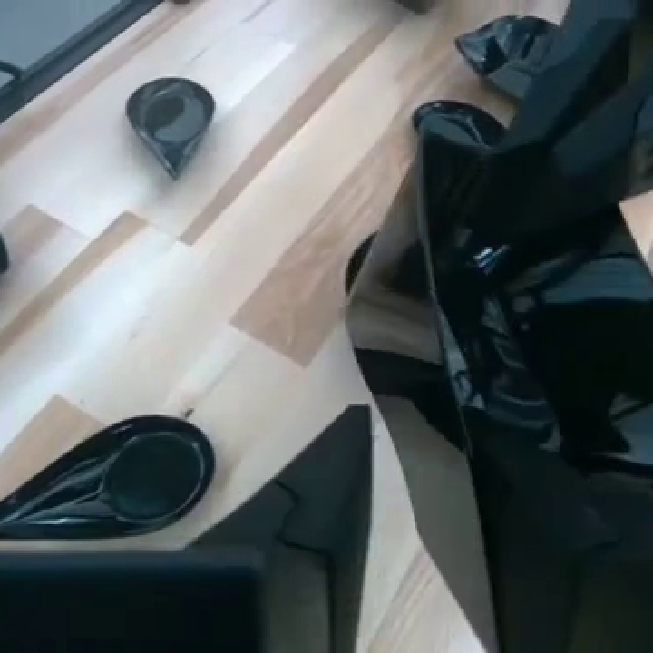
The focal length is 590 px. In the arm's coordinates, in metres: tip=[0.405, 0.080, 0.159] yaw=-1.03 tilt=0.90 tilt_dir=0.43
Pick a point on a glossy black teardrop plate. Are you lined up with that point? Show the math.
Glossy black teardrop plate: pixel (169, 102)
Where the gripper would land if lowered straight down: (327, 567)
Offset right in the image ~ -0.104 m
Offset up in the image ~ 0.252 m
Image right, in the arm's axes = (cos(yaw), sin(yaw)) = (cos(-1.03), sin(-1.03)) = (0.515, -0.857)
Image up, in the arm's axes = (-sin(yaw), cos(yaw)) = (0.857, 0.515)
Move = offset right * image right + offset up * image up = -0.104 * (0.515, -0.857) + 0.252 * (0.857, 0.515) = (0.162, 0.219) m
New position = tip + move = (0.405, 0.080) + (0.162, 0.219) = (0.567, 0.299) m
Distance to move = sqrt(0.162**2 + 0.219**2) = 0.272 m
Lined up (within 0.02 m)? 0.272 >= 0.02, so no
